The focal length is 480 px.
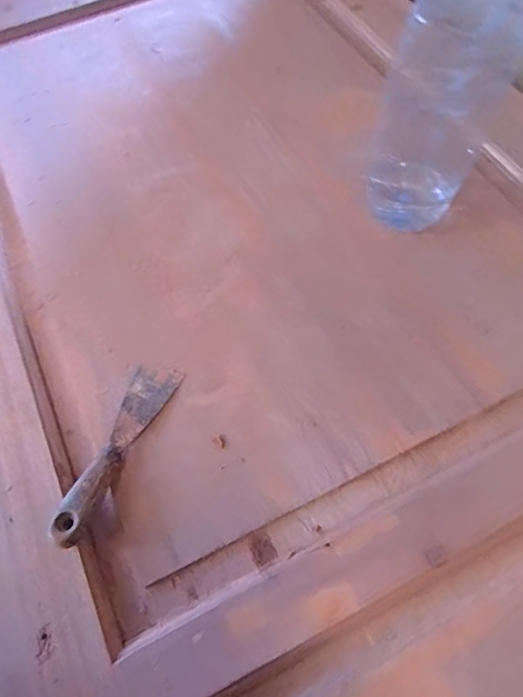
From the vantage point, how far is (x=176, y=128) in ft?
2.171

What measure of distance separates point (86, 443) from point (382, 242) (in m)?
0.379

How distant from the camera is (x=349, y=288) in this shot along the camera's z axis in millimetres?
524

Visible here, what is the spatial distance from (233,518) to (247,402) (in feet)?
0.354

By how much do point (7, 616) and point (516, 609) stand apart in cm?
40.6

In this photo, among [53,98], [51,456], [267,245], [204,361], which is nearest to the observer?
[51,456]

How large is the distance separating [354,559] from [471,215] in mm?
395

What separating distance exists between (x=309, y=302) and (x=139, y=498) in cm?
25.9

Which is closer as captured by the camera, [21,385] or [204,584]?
[204,584]

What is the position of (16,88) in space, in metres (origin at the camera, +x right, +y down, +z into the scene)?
(-0.376, -0.397, 0.720)

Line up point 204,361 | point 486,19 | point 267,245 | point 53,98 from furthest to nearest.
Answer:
point 53,98 → point 267,245 → point 204,361 → point 486,19

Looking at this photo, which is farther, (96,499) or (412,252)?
(412,252)

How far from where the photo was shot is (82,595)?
0.394 m

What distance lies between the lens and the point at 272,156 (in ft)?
2.029

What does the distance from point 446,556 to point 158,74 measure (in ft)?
2.388

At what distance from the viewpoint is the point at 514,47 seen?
395mm

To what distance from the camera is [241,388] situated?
48.1cm

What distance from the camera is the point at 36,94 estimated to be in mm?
710

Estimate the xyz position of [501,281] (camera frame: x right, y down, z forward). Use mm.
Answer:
(257, -72, 527)

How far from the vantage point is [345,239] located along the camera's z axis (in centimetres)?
54.6

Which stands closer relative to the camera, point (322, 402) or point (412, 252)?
point (322, 402)

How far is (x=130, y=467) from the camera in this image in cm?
44.3

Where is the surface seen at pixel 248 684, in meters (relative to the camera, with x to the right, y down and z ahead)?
(-0.010, 0.254, 0.371)
